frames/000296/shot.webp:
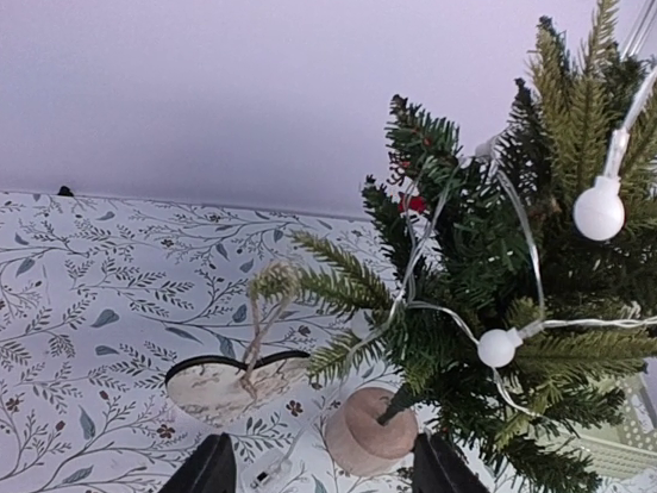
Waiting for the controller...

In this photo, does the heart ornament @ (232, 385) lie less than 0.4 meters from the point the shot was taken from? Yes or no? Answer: Yes.
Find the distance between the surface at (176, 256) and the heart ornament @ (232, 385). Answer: 0.321 meters.
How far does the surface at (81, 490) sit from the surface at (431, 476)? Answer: 0.295 meters.
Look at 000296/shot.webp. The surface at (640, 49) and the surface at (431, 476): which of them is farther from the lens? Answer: The surface at (640, 49).
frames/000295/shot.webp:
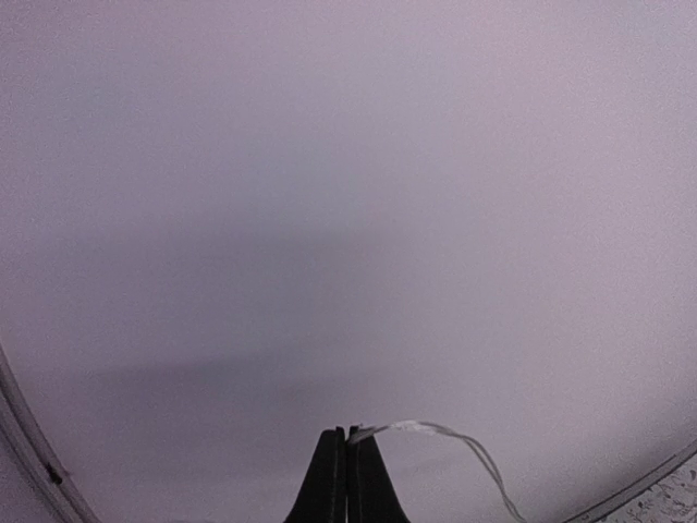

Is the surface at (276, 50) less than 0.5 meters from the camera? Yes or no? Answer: Yes.
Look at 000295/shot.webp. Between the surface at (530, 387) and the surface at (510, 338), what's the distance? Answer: 0.066 meters.
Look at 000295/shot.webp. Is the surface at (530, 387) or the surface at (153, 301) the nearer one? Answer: The surface at (153, 301).
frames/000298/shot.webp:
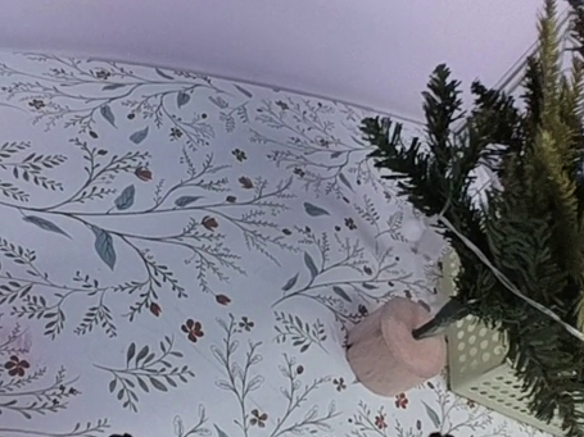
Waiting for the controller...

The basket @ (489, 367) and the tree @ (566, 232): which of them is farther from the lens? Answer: The basket.
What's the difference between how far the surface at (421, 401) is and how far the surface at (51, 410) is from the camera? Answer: 0.156 meters.
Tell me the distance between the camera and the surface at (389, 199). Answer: 0.561 meters.
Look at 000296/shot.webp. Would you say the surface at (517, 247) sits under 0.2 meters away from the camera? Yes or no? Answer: Yes.
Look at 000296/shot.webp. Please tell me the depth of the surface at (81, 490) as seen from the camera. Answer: 0.232 meters.
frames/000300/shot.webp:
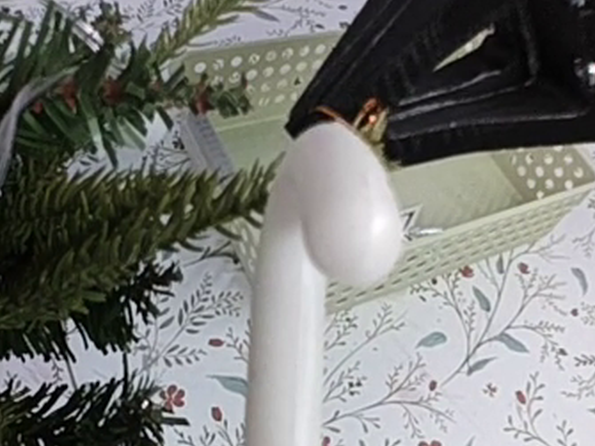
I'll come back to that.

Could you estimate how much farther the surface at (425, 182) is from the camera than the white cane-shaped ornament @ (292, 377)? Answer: 0.438 meters.
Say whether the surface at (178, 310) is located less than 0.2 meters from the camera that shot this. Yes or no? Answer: No.
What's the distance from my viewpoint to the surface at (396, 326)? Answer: 0.420 meters.
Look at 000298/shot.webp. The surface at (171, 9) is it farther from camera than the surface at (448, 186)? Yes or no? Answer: Yes.
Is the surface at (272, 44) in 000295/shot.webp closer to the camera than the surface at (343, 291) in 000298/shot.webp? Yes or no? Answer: Yes.
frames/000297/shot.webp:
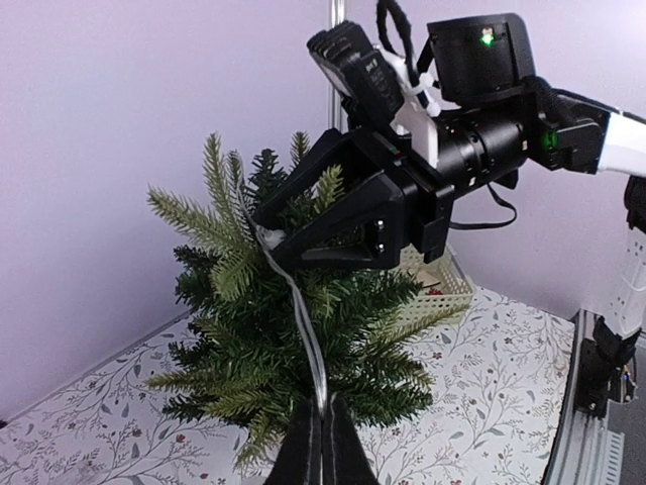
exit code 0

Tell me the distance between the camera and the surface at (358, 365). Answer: 0.272 meters.
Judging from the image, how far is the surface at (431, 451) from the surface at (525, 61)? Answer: 0.488 meters.
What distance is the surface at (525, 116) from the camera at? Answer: 0.215 meters.
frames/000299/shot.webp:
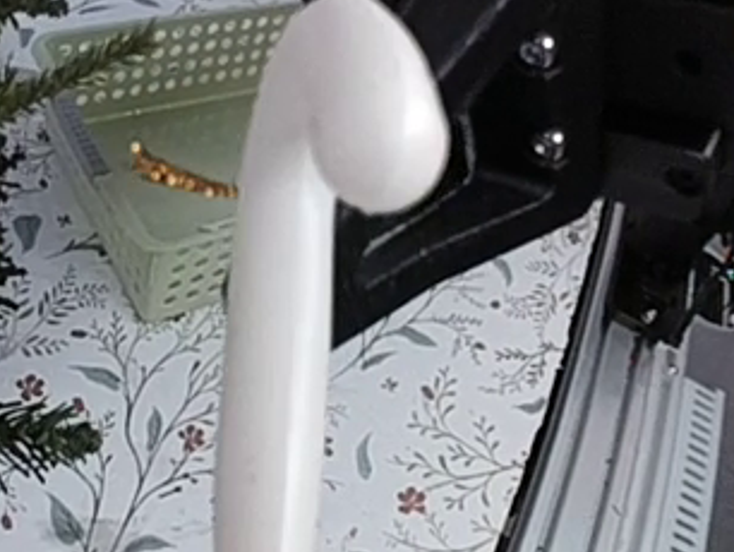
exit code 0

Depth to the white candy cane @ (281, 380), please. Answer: 0.079 meters.
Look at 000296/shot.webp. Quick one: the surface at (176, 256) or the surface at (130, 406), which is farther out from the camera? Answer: The surface at (176, 256).
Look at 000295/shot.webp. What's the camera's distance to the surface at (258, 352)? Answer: 0.241 meters.
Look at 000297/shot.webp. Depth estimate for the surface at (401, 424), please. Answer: 0.461 meters.
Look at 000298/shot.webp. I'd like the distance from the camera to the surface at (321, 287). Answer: 0.398 meters.
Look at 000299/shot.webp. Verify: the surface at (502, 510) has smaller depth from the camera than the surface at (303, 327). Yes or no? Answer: No.
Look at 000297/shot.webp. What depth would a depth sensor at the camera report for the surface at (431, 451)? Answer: 0.415 meters.
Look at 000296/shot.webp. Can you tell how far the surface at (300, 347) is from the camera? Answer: 0.440 meters.
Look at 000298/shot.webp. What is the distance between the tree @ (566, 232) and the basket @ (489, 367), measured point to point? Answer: 0.234 meters.
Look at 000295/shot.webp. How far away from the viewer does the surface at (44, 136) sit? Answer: 0.178 meters.
